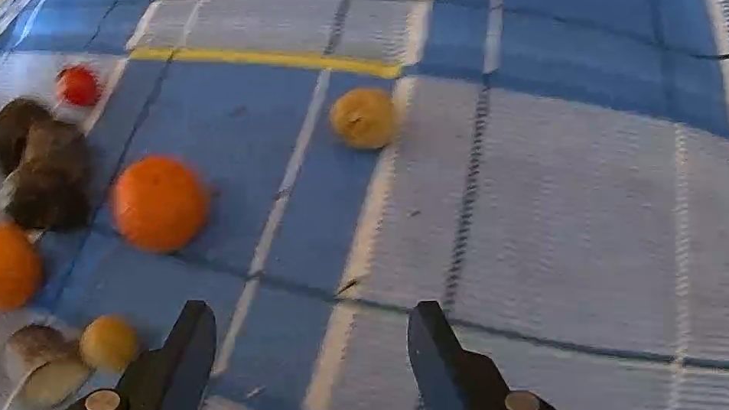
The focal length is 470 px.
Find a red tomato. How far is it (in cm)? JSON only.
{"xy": [76, 80], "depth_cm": 24.5}
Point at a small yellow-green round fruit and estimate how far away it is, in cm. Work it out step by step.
Position in the image: (360, 115)
Edges: (331, 122), (394, 116)
Span in pixels = sqrt((394 - 331)**2 + (122 - 116)**2) = 63 px
Actual span ~ 2.6 cm
Depth = focal length * actual span / span in pixels = 470 * 2.6 / 63 = 19.4 cm
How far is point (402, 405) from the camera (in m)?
0.147
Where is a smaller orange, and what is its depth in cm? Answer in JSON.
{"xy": [161, 205], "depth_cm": 17.6}
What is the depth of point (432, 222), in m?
0.176
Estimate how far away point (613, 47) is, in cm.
18.8
